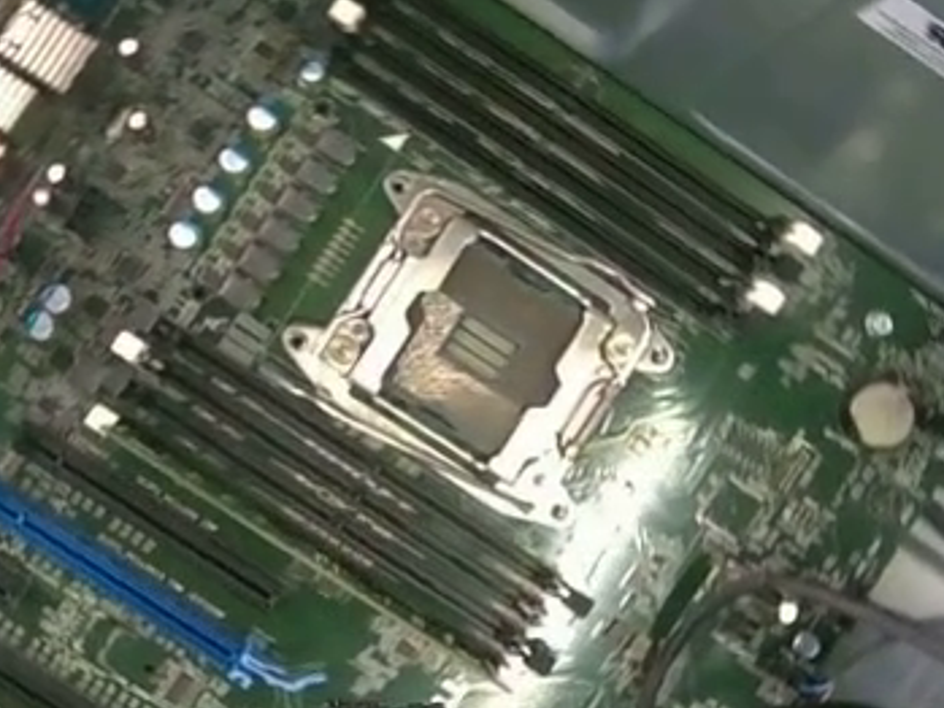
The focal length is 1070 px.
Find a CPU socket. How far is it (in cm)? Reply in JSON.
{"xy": [480, 349], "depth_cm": 32.3}
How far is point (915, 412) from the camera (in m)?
0.327
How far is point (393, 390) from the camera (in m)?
0.321
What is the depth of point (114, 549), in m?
0.321
